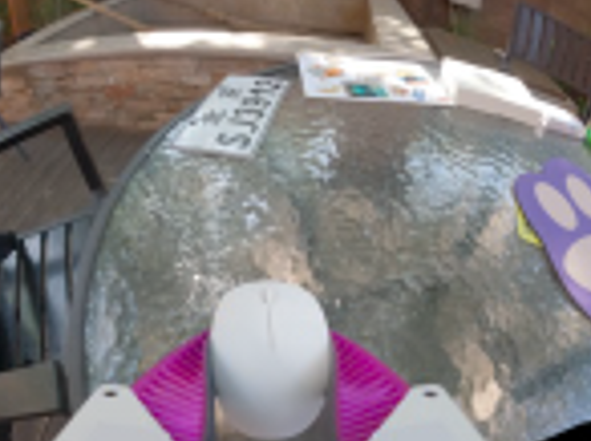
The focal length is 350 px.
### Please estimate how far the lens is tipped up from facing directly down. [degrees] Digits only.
43

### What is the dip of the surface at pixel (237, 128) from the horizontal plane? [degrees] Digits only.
1

